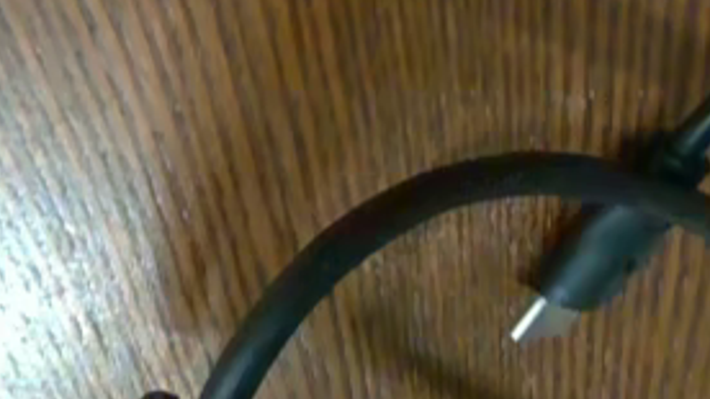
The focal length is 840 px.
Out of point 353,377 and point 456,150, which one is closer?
point 456,150

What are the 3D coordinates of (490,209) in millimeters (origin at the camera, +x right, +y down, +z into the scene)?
(14, 1, 96)

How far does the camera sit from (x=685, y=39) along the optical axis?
86 millimetres

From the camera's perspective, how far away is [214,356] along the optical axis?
0.341 ft

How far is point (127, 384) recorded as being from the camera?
0.343 ft

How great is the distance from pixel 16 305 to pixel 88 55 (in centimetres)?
3.4

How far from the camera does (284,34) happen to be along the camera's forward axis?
76 mm

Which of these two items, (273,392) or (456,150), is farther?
(273,392)

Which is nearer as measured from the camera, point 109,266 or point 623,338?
point 109,266

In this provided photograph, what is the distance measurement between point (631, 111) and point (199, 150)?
0.145ft

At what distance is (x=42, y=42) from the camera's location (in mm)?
72

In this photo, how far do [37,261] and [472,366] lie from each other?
0.06 meters

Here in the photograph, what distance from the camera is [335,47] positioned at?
0.257 feet

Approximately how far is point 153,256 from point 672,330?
6.8 centimetres

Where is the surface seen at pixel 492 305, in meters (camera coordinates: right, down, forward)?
(0.016, 0.013, 0.106)

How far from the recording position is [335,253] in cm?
8.7

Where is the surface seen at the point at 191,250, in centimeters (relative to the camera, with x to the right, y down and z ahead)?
(-1.8, 0.6, 9.2)

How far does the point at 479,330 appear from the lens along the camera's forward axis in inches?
4.30

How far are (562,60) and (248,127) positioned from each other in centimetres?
3.1

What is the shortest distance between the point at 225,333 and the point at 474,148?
37 mm

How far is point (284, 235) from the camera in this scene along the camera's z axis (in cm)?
9.3
